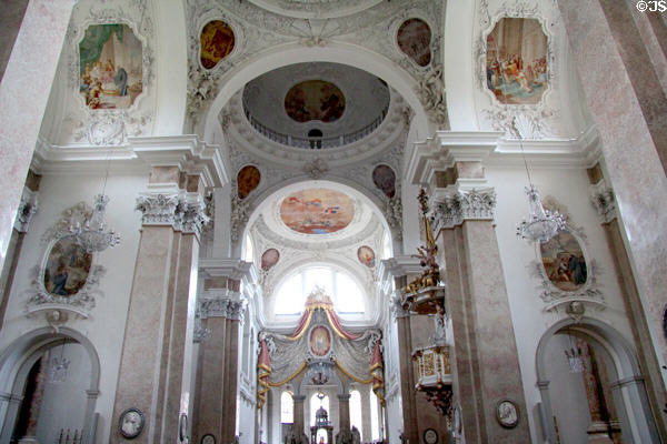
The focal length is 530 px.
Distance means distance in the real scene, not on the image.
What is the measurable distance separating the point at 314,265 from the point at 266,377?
6117 mm

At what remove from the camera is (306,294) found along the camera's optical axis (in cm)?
2573

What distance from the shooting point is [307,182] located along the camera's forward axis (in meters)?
18.6

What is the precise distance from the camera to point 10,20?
427cm

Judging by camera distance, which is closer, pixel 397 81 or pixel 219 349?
pixel 397 81

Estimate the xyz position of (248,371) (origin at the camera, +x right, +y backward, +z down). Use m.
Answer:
(-3.21, -19.98, 5.64)

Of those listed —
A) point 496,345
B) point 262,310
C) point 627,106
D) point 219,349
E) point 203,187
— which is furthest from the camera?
point 262,310

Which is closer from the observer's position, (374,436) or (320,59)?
(320,59)

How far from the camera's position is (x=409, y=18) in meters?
12.3

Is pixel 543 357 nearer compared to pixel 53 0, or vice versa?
pixel 53 0

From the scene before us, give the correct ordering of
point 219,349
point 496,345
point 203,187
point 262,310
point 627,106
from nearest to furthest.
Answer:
point 627,106
point 496,345
point 203,187
point 219,349
point 262,310

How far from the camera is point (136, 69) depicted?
11.6 meters

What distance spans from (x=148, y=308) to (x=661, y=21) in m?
8.58

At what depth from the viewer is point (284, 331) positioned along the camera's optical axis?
2455 centimetres

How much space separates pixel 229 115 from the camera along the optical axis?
53.6 ft

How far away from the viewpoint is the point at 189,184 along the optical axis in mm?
11164

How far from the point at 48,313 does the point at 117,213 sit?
227 cm

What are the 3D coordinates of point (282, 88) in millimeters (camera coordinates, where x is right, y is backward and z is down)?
(-1781, -18641, -4717)

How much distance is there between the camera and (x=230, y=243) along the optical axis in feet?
56.7

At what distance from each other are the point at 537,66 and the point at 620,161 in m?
8.01

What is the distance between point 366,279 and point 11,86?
72.7 feet

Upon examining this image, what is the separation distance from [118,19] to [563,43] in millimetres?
9438

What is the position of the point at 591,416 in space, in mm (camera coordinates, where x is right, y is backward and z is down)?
(5142, -10531, 3881)
